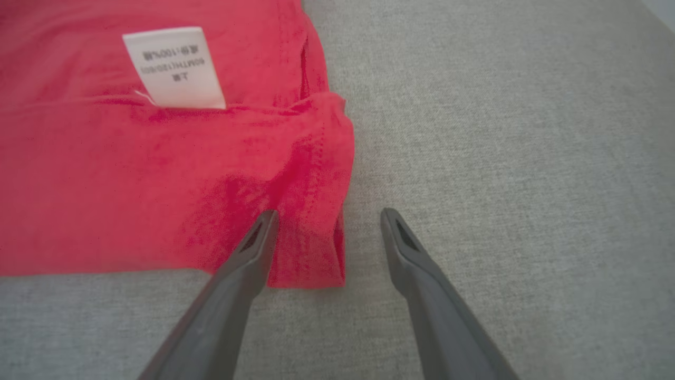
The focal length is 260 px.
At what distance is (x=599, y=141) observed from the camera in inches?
5.12

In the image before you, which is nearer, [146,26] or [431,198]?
[431,198]

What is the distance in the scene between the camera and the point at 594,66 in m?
0.154

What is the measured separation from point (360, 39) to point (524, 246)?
145 mm

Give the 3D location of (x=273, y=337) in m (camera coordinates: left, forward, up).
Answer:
(0.025, 0.099, -0.049)

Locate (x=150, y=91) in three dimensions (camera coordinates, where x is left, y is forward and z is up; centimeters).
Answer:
(7.6, 10.2, 4.8)

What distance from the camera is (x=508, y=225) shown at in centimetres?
11.2

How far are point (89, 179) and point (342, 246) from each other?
11.6 cm

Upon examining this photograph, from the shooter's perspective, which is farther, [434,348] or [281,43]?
[281,43]

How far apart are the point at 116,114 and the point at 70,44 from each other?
87 mm

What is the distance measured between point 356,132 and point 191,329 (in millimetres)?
106

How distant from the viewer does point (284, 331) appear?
0.099 m

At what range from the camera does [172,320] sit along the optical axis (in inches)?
3.96

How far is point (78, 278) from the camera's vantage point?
4.13 inches

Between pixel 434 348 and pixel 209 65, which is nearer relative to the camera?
pixel 434 348

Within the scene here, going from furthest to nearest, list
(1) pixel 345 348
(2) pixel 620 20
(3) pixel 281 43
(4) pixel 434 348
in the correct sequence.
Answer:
(2) pixel 620 20 > (3) pixel 281 43 > (1) pixel 345 348 > (4) pixel 434 348

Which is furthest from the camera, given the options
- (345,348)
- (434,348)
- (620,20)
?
(620,20)

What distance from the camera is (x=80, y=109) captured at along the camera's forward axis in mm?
121

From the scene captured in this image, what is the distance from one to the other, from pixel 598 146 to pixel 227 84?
0.198 m

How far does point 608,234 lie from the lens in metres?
0.111

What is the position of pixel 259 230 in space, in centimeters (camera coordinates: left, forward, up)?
(2.9, 9.4, -0.8)

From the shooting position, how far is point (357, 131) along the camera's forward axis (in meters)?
0.130

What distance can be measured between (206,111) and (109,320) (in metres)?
0.100
